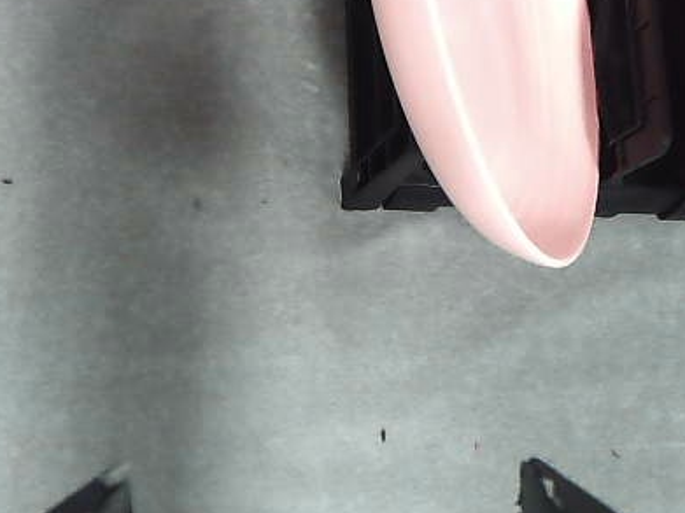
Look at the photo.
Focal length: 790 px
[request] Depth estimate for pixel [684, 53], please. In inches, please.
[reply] The camera is 15 inches from pixel [684, 53].
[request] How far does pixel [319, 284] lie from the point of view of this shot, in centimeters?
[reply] Depth: 34 centimeters.
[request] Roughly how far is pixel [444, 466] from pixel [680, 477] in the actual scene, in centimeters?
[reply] Straight line: 12 centimeters.
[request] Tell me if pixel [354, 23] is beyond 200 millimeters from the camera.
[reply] yep
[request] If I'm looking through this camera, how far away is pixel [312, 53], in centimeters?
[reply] Estimated at 36 centimeters.
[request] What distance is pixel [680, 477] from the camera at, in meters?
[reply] It's 0.37 meters away.
